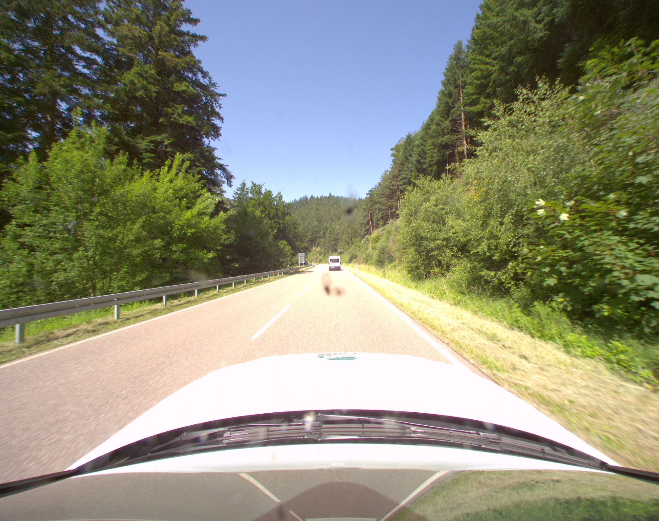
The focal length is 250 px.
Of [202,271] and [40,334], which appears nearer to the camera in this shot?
[40,334]

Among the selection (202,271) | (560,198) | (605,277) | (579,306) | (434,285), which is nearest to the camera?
(605,277)

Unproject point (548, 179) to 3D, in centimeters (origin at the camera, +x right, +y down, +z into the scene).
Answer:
(521, -190, 600)

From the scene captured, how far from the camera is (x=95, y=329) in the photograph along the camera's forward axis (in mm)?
5818

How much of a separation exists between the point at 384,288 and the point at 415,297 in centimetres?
325

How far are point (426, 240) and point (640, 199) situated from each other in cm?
1014

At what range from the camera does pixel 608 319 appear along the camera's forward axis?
4767mm

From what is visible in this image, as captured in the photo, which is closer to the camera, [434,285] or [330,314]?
[330,314]

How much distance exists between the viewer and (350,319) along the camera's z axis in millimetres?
6659

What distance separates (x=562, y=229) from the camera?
5.81 m

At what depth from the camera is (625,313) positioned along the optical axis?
4.71m

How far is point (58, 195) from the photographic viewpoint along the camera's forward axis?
8.90 meters

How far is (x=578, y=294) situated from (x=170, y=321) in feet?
33.6

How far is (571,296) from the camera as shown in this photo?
16.9 ft

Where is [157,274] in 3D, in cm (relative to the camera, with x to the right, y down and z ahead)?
(-919, 79, 1282)

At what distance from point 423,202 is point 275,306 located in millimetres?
11274

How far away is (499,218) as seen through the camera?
777 centimetres

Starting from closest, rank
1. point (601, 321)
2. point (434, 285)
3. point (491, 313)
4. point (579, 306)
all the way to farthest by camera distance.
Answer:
point (601, 321), point (579, 306), point (491, 313), point (434, 285)

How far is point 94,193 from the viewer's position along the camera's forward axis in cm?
1025

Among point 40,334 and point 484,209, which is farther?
point 484,209

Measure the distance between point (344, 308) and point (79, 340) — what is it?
6.36 m

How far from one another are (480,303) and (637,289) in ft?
11.5

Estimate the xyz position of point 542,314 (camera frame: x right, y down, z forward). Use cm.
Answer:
(436, 115, 517)
